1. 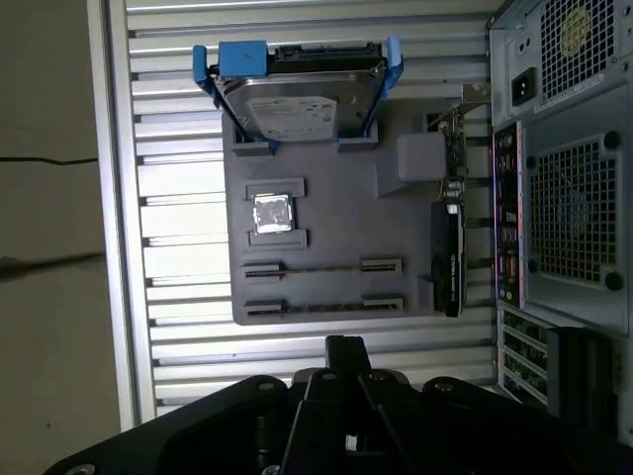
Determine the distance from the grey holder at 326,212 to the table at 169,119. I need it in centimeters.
The table at 169,119 lies at a distance from the grey holder at 326,212 of about 17.5 centimetres.
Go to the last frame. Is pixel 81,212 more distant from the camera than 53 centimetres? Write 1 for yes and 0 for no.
1
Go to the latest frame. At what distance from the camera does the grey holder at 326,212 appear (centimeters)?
Relative to the camera, the grey holder at 326,212 sits at a depth of 36.9 centimetres.
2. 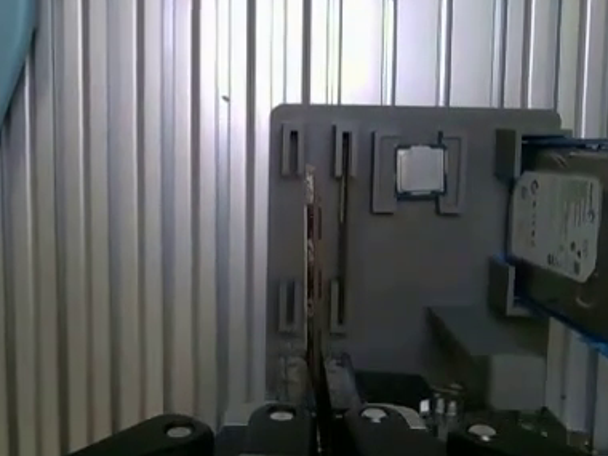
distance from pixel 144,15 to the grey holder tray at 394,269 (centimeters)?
The real-world distance between pixel 144,15 and the grey holder tray at 394,269 is approximately 25.6 centimetres.
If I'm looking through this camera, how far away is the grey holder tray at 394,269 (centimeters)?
From the viewpoint of this photo, the grey holder tray at 394,269 is 46.3 centimetres away.
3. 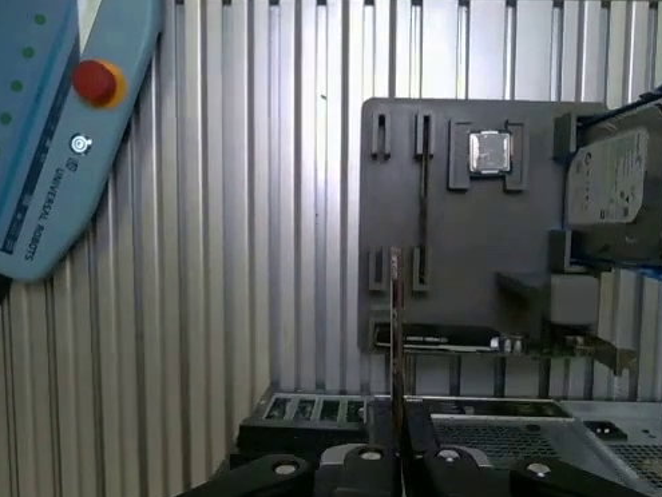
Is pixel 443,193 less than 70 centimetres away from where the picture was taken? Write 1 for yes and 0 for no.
1
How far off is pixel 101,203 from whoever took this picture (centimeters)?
Measured from the camera, pixel 101,203 is 46.7 centimetres away.
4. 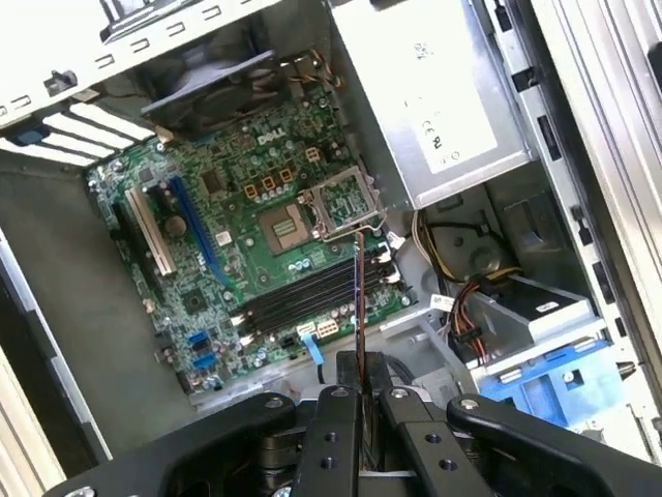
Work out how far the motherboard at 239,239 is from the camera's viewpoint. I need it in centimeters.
Along the camera's viewing axis, the motherboard at 239,239 is 39.4 centimetres out.
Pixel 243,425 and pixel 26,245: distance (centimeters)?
distance from pixel 243,425 to pixel 26,245 is roughly 27.9 centimetres
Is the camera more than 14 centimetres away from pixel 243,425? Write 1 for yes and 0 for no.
0
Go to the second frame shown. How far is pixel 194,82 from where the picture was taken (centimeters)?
Pixel 194,82 sits 44.8 centimetres from the camera.
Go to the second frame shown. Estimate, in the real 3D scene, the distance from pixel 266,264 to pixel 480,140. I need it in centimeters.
Taking depth into account, pixel 266,264 and pixel 480,140 are 17.8 centimetres apart.
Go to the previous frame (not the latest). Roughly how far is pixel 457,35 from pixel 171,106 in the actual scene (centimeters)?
distance from pixel 457,35 to pixel 171,106 is roughly 24.9 centimetres
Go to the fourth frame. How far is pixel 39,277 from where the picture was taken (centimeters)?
The distance from the camera to pixel 39,277 comes out to 28.8 centimetres.
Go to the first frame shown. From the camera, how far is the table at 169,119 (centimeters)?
The photo places the table at 169,119 at a depth of 37.2 centimetres.
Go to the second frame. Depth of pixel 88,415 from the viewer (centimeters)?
Pixel 88,415 lies at roughly 47.6 centimetres from the camera.
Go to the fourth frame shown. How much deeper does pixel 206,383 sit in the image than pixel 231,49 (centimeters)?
The difference in camera distance, pixel 206,383 minus pixel 231,49, is 15.2 centimetres.
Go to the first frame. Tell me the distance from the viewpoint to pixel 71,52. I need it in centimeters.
Pixel 71,52 sits 114.3 centimetres from the camera.
